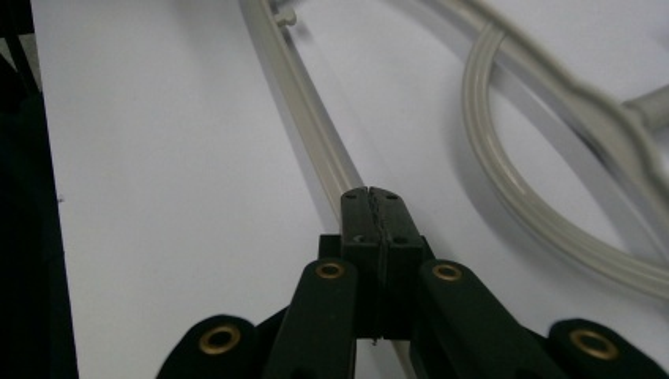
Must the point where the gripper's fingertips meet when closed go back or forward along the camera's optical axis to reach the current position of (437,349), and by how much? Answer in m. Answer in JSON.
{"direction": "back", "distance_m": 0.051}

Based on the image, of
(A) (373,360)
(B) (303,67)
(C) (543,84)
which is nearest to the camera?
(A) (373,360)

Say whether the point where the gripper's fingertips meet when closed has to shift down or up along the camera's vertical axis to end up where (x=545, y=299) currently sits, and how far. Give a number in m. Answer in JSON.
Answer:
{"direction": "down", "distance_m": 0.027}

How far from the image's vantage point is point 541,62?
6.09 inches

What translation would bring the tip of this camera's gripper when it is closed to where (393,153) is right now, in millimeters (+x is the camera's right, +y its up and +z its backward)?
(17, 22, -36)

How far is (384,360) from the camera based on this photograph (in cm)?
9.7

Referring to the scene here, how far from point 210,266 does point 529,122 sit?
143mm

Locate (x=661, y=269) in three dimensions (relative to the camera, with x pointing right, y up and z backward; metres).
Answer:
(0.093, -0.023, -0.097)

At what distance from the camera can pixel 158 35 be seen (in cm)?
20.9

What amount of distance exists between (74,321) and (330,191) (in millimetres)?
128

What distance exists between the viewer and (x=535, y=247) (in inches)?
4.46

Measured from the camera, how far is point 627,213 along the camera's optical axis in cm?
11.4

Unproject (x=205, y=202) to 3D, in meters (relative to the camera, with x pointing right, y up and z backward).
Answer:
(-0.055, -0.006, -0.147)

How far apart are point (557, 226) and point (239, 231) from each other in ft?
0.365

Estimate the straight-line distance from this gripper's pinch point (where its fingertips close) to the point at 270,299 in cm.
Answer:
4.4

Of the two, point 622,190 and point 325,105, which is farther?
point 325,105

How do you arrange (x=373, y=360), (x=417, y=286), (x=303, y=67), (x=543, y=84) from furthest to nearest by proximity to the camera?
(x=303, y=67), (x=543, y=84), (x=373, y=360), (x=417, y=286)

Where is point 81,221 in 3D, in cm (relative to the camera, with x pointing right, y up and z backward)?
(-12.3, -1.6, -16.6)

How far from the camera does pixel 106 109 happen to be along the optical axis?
193 mm

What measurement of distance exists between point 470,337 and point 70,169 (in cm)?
20.8

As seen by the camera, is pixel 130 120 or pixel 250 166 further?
pixel 130 120

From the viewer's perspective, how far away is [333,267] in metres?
0.070

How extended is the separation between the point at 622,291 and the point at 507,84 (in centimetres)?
9.8

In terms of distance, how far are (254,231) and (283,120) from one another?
0.058 m

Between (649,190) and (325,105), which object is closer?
(649,190)

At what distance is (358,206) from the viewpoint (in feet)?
0.300

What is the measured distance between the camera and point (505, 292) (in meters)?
0.110
